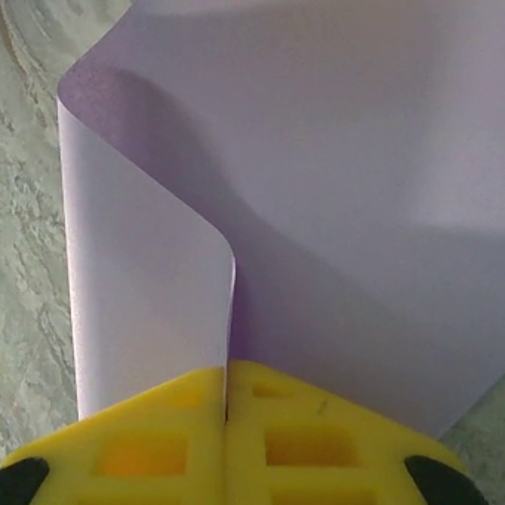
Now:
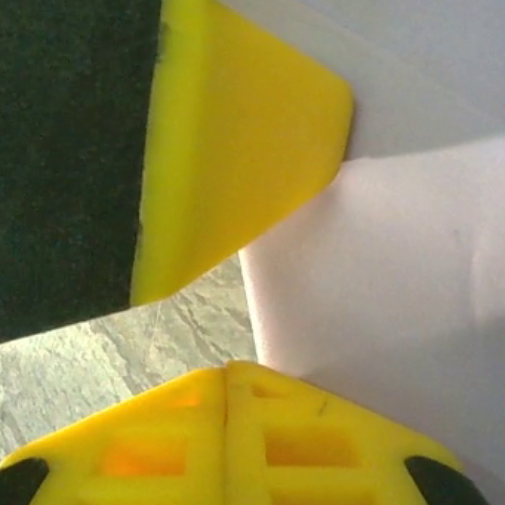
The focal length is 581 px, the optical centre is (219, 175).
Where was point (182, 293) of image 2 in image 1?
[59, 336]
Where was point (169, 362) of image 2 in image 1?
[35, 397]
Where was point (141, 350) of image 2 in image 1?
[12, 384]
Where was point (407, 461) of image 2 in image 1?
on the gripper
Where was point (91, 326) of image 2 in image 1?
out of view
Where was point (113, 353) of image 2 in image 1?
out of view
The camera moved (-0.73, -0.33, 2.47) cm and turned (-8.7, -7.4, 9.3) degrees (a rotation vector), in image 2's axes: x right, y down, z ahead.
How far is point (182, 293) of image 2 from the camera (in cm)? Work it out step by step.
In image 1: (59, 336)
Lens distortion: small
Corrected for the turn = (59, 336) rotated by (8.7, 7.4, -9.3) degrees = (160, 258)
Disparity in y = 258 - 293 = -35 px
Pixels from centre = 258 - 175 = 83 px
Depth = (focal length × move down - pixels from centre × move ahead) / disparity = (581 × (-0.33) - 83 × 2.47) / (-35) = (-191.73 - 205.01) / (-35) = -396.74 / (-35) = 11.3 cm
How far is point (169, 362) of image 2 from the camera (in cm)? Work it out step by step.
In image 1: (35, 397)
Lens distortion: small
Corrected for the turn = (35, 397) rotated by (8.7, 7.4, -9.3) degrees = (149, 315)
Disparity in y = 315 - 362 = -47 px
Pixels from centre = 315 - 175 = 140 px
Depth = (focal length × move down - pixels from centre × move ahead) / disparity = (581 × (-0.33) - 140 × 2.47) / (-47) = (-191.73 - 345.8) / (-47) = -537.53 / (-47) = 11.4 cm
